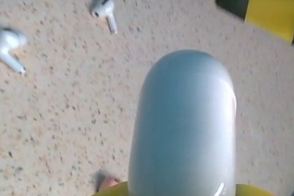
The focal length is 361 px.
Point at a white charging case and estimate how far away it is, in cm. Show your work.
Location: (181, 148)
Endpoints: (129, 171), (235, 171)
Size in pixels = 235 − 129 = 106 px
True size ≈ 2.0 cm
Distance = focal length × true size ÷ size in pixels = 361 × 2.0 ÷ 106 = 6.8 cm
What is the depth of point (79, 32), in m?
0.30
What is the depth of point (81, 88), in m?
0.29
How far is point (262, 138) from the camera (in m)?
0.49
